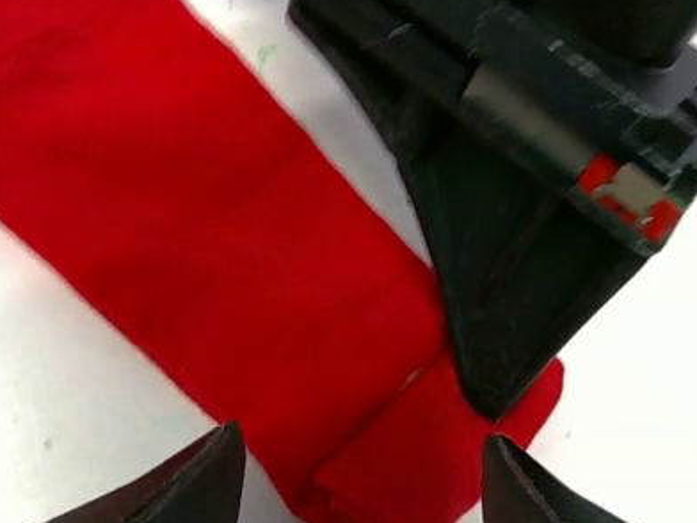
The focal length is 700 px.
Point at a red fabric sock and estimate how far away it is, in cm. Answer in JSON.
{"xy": [57, 79], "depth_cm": 18.0}
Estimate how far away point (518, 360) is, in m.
0.19
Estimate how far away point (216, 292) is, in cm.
18.9
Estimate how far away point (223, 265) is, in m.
0.19
